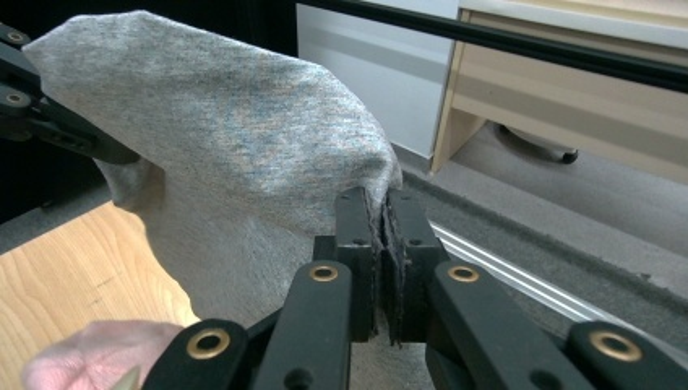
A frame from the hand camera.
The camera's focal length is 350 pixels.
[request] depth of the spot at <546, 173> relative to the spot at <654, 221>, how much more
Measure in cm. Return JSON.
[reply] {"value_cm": 22}
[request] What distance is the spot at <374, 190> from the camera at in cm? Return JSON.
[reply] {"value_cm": 10}
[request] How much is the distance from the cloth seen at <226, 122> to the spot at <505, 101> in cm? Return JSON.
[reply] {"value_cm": 129}
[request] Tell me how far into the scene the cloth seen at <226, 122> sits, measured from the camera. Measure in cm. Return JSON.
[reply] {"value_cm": 10}
